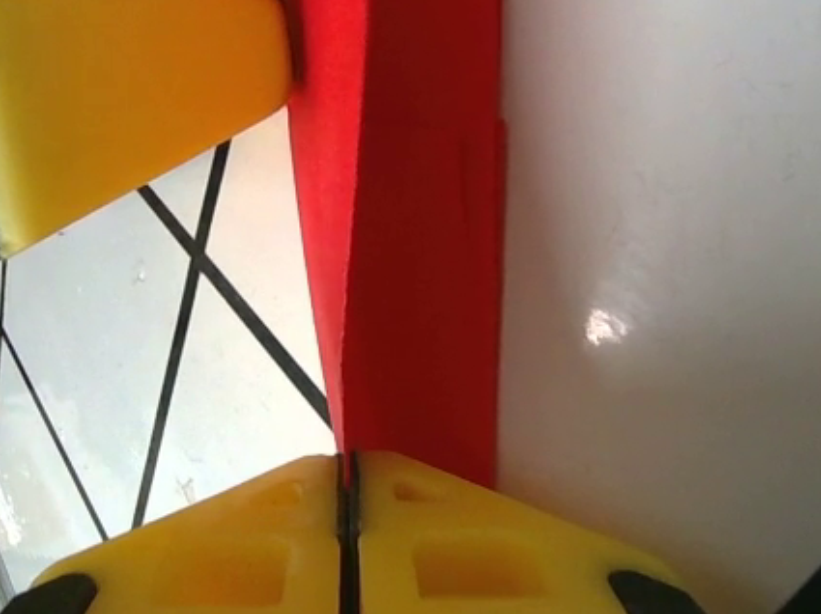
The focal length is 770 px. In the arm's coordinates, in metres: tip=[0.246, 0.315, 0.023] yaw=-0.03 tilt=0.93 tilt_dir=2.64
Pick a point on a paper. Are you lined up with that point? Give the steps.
Paper: pixel (412, 130)
Where the gripper would land, going straight down: (425, 464)
Gap right in the picture ~ 0.007 m
Gap up in the picture ~ 0.044 m
Picture right, in the arm's axes = (cos(yaw), sin(yaw)) = (cos(-0.03), sin(-0.03)) = (1.000, -0.030)
Picture up, in the arm's axes = (-sin(yaw), cos(yaw)) = (0.030, 1.000)
Move = gap right * picture right + gap up * picture up = 0.007 * (1.000, -0.030) + 0.044 * (0.030, 1.000) = (0.008, 0.044) m
New position = tip + move = (0.246, 0.315) + (0.008, 0.044) = (0.254, 0.359) m
Distance to move = sqrt(0.008**2 + 0.044**2) = 0.045 m
Lined up (within 0.02 m)? 0.045 >= 0.02, so no
